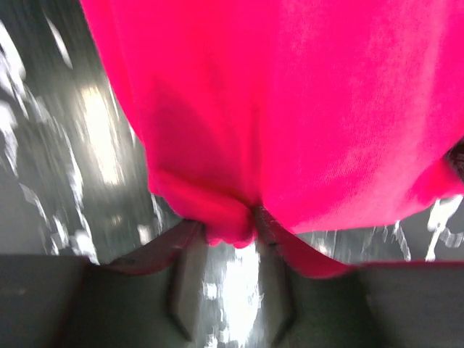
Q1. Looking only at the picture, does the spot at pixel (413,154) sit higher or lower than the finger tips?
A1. higher

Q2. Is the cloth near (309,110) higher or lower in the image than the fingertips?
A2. higher

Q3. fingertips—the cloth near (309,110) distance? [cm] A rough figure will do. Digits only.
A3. 7

